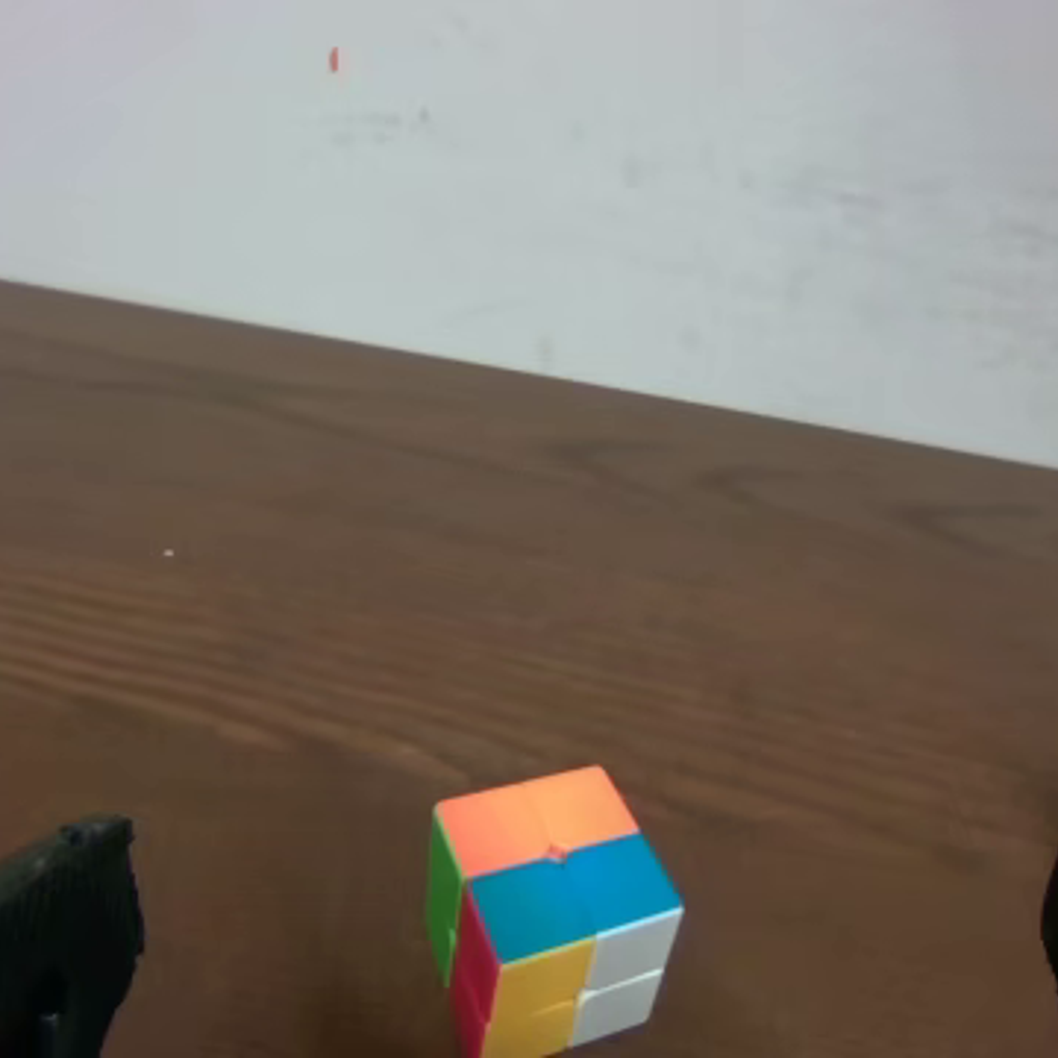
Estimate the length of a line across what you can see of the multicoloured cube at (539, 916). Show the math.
Physical size ≈ 6.4 cm
Endpoints: (434, 943), (668, 884)
Size in the image = sqrt((668 - 434)^2 + (943 - 884)^2) = 241 px
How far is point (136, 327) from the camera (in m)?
0.579
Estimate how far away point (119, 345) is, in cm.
55.6
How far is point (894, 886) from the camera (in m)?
0.311
